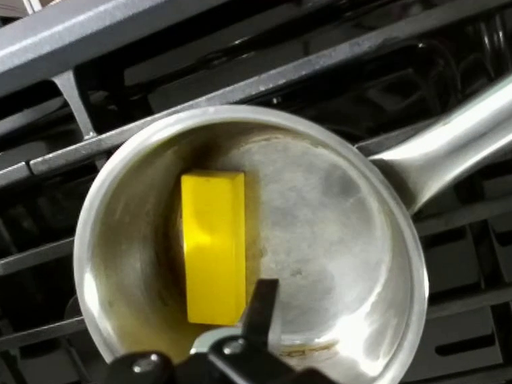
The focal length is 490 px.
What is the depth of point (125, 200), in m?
0.229
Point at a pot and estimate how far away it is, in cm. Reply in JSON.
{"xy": [319, 229], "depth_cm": 28.2}
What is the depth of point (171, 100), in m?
0.311
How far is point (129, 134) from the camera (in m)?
0.285
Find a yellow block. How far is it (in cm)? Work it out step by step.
Position in the image: (214, 250)
Opposite edges: (183, 249), (246, 248)
Size in pixels = √((246 - 183)² + (249 - 248)²) = 63 px
Physical size ≈ 3.3 cm
Distance = focal length · physical size / size in pixels = 490 · 3.3 / 63 = 25.7 cm
